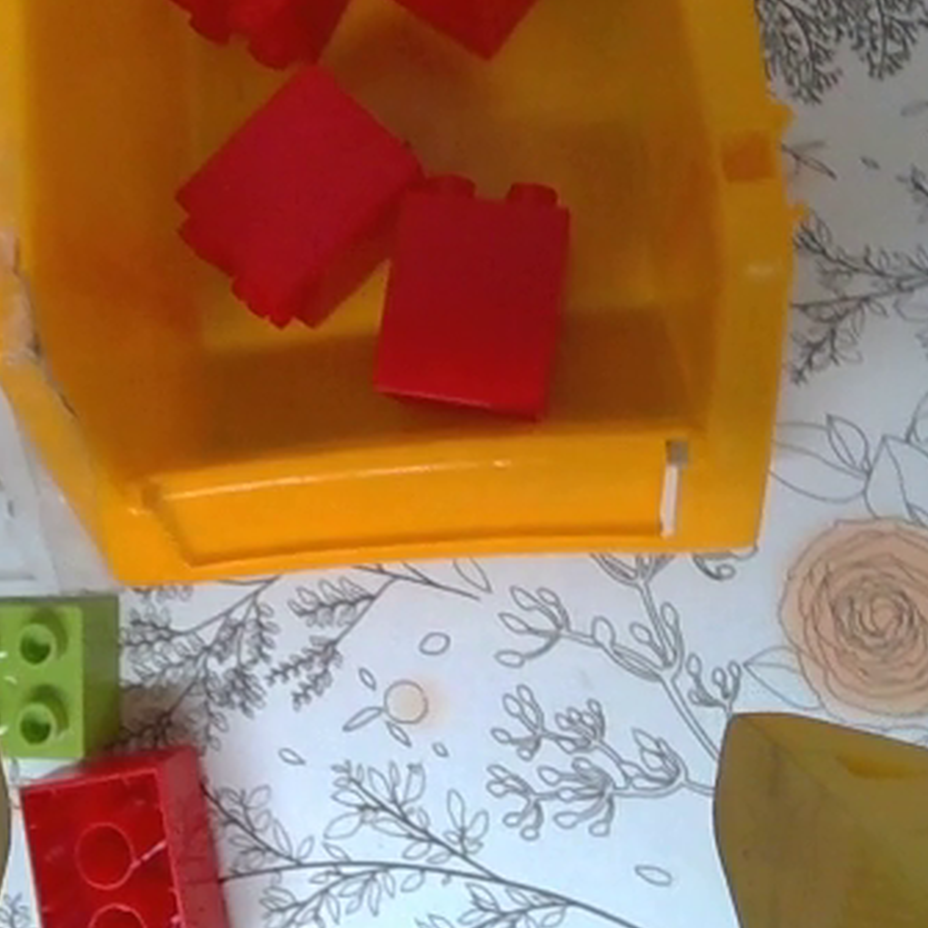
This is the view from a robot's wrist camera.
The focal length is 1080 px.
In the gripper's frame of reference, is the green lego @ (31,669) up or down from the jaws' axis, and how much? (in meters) 0.080 m down
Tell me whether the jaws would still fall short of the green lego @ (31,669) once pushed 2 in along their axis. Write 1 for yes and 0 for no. 1
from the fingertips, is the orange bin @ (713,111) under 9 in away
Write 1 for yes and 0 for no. 1
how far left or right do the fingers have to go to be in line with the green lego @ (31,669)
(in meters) 0.066 m to the left
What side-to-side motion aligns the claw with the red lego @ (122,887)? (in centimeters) 4.6 cm to the left
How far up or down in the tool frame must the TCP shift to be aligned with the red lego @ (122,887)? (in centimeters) 11.5 cm down
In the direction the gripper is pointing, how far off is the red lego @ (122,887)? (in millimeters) 80 mm
